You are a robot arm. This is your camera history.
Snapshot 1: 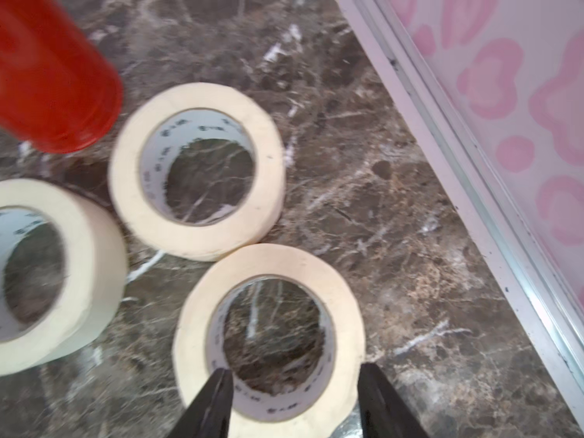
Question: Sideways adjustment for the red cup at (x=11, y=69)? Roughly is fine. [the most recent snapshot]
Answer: Left 16 cm.

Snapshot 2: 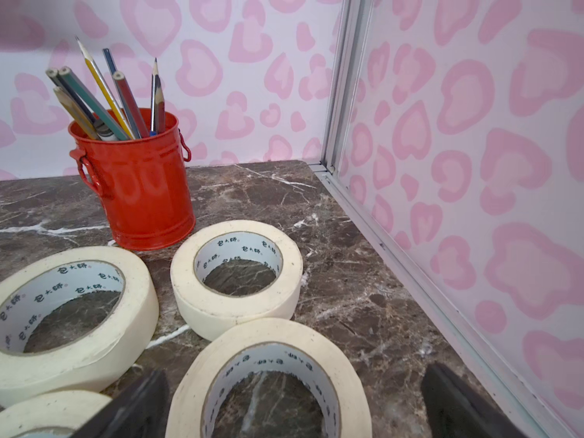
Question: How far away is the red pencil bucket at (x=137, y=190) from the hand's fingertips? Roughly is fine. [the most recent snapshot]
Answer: 23 cm.

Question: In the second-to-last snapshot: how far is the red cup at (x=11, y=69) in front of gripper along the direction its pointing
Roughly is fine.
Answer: 11 cm.

